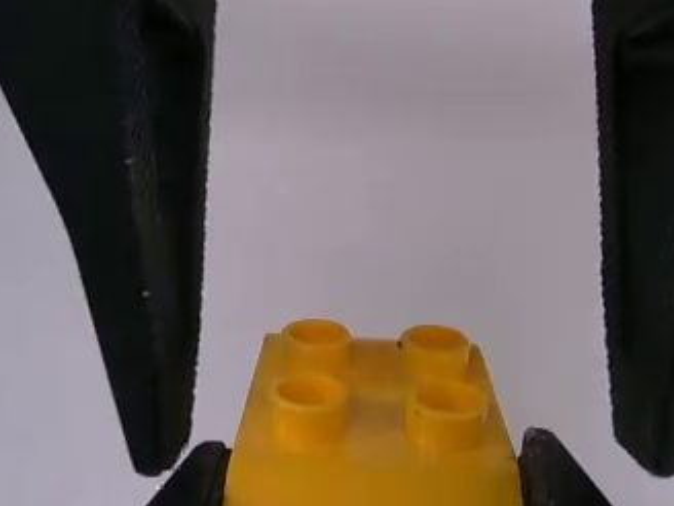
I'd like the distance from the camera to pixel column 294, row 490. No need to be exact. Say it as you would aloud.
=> three inches
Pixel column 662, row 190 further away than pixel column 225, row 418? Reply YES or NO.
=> NO
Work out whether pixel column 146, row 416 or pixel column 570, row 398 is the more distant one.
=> pixel column 570, row 398
